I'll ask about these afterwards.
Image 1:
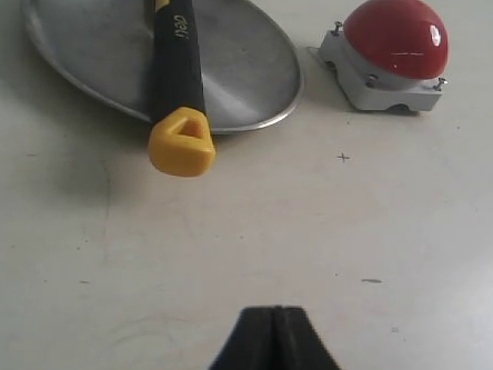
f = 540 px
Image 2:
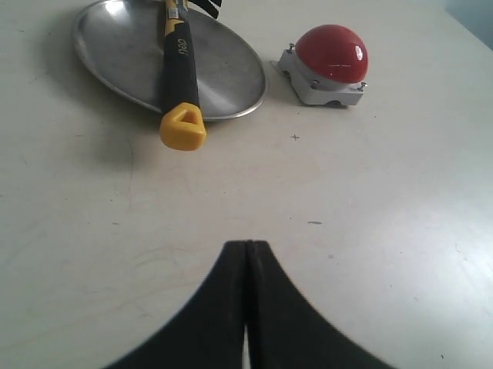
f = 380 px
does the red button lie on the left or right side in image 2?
right

